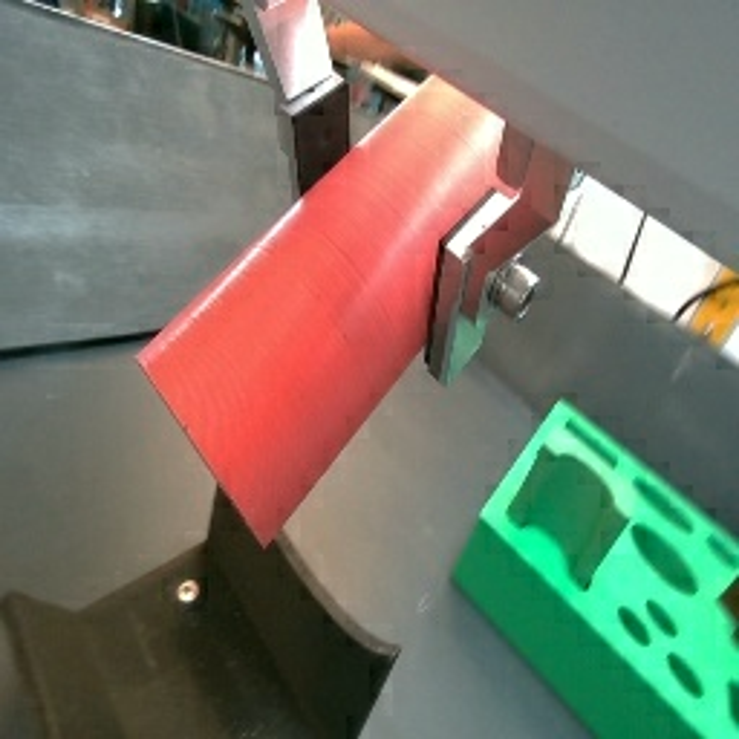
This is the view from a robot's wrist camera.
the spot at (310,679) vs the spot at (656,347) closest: The spot at (310,679)
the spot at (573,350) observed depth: 53.3cm
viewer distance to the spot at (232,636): 23.5cm
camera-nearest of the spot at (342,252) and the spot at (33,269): The spot at (342,252)
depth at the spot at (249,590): 24.0cm
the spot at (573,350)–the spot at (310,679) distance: 44.0cm
